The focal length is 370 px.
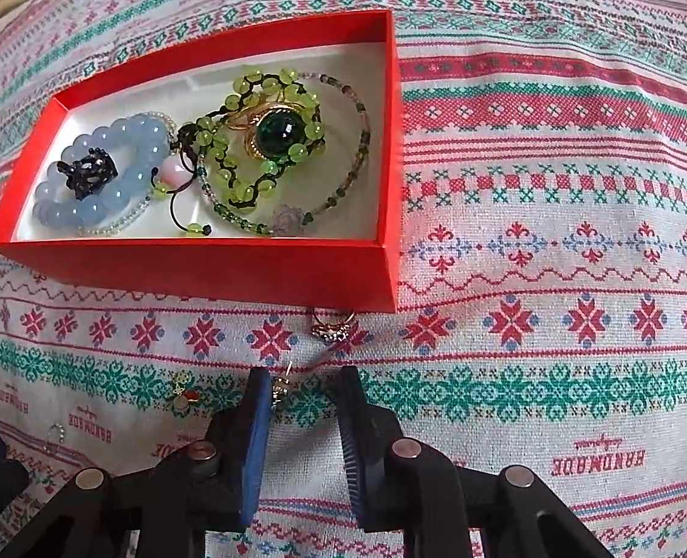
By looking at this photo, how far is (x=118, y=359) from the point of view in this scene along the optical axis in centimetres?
14.1

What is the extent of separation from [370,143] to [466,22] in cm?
12.7

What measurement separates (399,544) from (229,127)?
15.3 centimetres

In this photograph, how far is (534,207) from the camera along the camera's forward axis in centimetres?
12.9

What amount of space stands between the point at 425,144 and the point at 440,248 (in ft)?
0.163

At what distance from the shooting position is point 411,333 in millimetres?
124

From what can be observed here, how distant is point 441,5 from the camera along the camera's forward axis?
0.175 m

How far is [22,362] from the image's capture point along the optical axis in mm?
144

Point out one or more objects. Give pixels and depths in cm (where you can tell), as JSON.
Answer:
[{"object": "blue bead bracelet", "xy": [105, 178]}, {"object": "gold ring", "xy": [333, 326]}, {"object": "red box", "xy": [208, 272], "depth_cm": 10.8}, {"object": "small gold earring", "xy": [282, 387], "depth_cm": 12.7}, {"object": "green bead bracelet", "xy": [257, 141]}]

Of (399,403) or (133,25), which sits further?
(133,25)

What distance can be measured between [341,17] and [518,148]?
0.292 ft

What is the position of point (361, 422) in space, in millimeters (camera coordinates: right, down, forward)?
(5, 36, 89)

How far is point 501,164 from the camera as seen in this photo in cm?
13.8

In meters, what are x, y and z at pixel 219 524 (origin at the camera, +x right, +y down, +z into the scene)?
(-0.024, 0.050, 0.060)

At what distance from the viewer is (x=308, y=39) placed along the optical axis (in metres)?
0.120

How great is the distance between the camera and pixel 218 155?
0.118 metres

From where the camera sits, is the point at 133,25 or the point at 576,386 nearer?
the point at 576,386

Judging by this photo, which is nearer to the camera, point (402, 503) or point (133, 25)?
point (402, 503)
